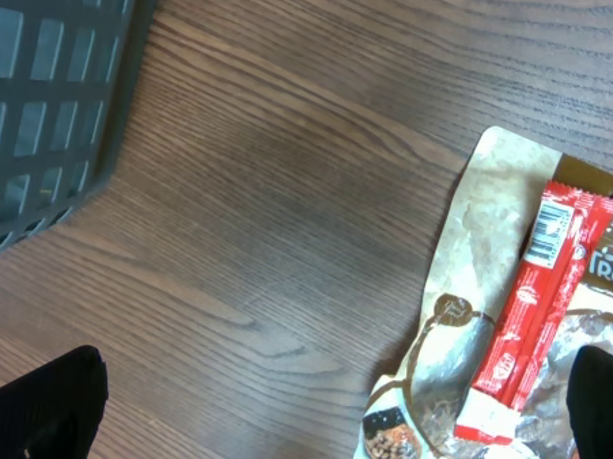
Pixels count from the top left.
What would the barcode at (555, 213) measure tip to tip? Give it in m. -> ~0.032 m.
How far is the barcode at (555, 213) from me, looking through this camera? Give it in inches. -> ~8.6 in.
